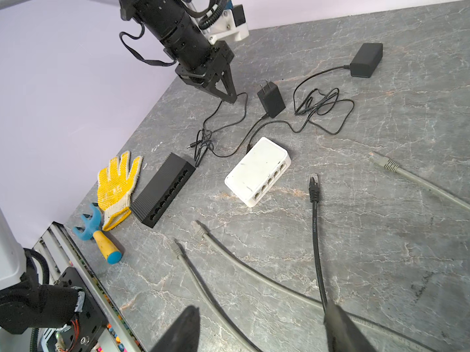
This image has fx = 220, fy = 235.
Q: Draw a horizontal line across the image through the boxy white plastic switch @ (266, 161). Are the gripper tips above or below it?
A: Below
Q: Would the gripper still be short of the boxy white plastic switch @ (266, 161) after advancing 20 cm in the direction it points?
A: Yes
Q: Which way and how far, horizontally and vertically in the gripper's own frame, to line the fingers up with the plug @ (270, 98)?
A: Right 21 mm, up 46 mm
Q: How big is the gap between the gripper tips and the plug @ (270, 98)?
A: 376 mm
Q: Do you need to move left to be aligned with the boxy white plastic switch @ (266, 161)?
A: No
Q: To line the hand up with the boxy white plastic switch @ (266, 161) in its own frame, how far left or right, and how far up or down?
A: Right 11 mm, down 36 mm
